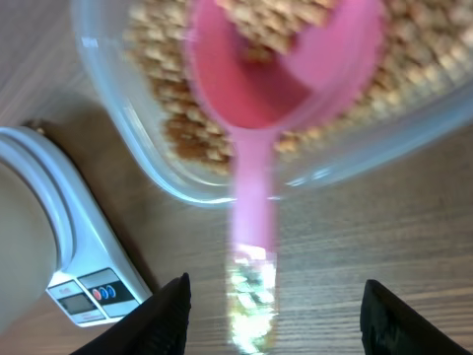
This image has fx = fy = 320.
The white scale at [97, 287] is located 289 millimetres from the end effector's fingertips.
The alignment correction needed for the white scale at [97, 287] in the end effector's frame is 178 millimetres to the left and 157 millimetres down.
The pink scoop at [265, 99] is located 75 millimetres from the end effector's fingertips.
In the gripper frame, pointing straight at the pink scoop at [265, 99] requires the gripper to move up.
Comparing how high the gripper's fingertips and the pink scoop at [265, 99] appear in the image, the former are lower.
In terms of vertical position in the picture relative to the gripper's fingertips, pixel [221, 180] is further up.
